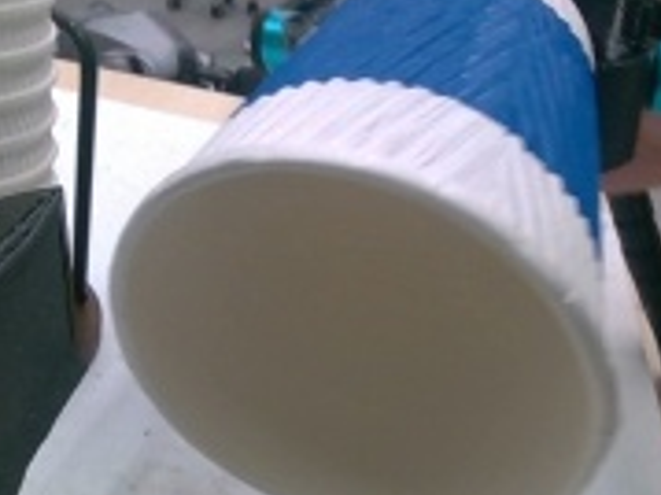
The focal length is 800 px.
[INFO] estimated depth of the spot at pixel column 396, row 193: 0.09 m
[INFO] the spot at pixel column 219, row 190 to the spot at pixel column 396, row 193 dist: 0.02 m
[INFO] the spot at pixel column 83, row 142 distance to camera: 0.30 m
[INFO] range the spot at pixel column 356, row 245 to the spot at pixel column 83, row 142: 0.24 m
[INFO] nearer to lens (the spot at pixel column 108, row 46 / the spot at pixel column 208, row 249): the spot at pixel column 208, row 249
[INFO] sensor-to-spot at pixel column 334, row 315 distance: 0.10 m
